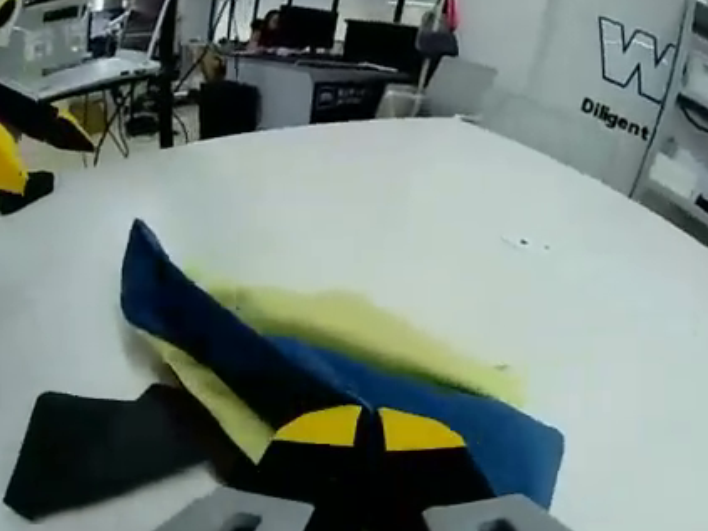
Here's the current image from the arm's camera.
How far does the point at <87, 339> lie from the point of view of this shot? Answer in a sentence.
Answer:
The estimated depth of the point at <87, 339> from the camera is 7.6 inches.
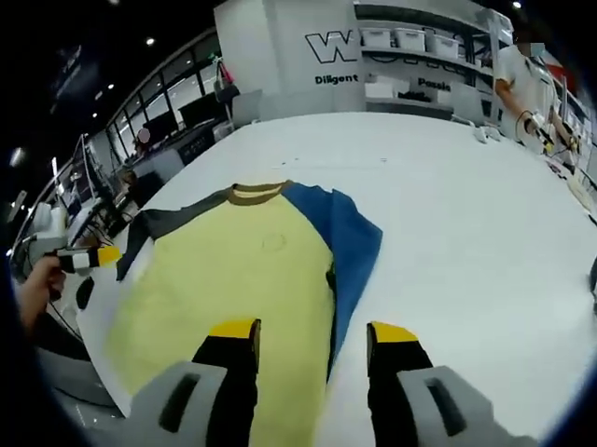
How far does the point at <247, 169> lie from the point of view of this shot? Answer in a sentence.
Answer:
The estimated depth of the point at <247, 169> from the camera is 18.2 inches.
